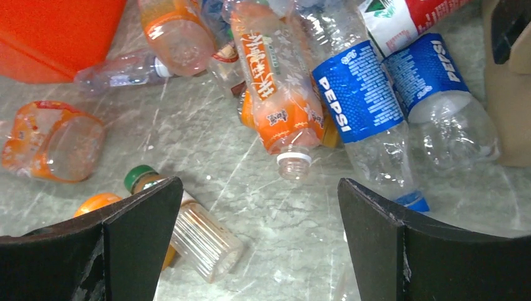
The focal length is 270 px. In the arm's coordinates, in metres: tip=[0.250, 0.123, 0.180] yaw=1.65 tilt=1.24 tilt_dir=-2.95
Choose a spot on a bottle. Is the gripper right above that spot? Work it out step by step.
Bottle: at (325, 21)
Going straight down, the gripper lands at: (313, 216)
Error right in the picture ≈ 0.036 m
Error up in the picture ≈ 0.189 m
Picture right, in the arm's axes = (cos(yaw), sin(yaw)) = (cos(1.65), sin(1.65)) = (-0.079, 0.997)
Picture up, in the arm's axes = (-sin(yaw), cos(yaw)) = (-0.997, -0.079)
Move = error right * picture right + error up * picture up = 0.036 * (-0.079, 0.997) + 0.189 * (-0.997, -0.079) = (-0.191, 0.021) m
Goal = tip + move = (0.250, 0.123) + (-0.191, 0.021) = (0.059, 0.144) m
Length of the move = sqrt((-0.191)^2 + 0.021^2) = 0.192 m
Lined up (within 0.02 m)? 0.192 >= 0.02, so no
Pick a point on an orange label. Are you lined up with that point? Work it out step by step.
Orange label: at (257, 58)
Going straight down, the gripper lands at: (313, 216)
Error right in the picture ≈ -0.030 m
Error up in the picture ≈ 0.141 m
Picture right, in the arm's axes = (cos(yaw), sin(yaw)) = (cos(1.65), sin(1.65)) = (-0.079, 0.997)
Picture up, in the arm's axes = (-sin(yaw), cos(yaw)) = (-0.997, -0.079)
Move = error right * picture right + error up * picture up = -0.030 * (-0.079, 0.997) + 0.141 * (-0.997, -0.079) = (-0.138, -0.041) m
Goal = tip + move = (0.250, 0.123) + (-0.138, -0.041) = (0.112, 0.082) m
Length of the move = sqrt((-0.138)^2 + (-0.041)^2) = 0.144 m
Lined up (within 0.02 m)? 0.144 >= 0.02, so no
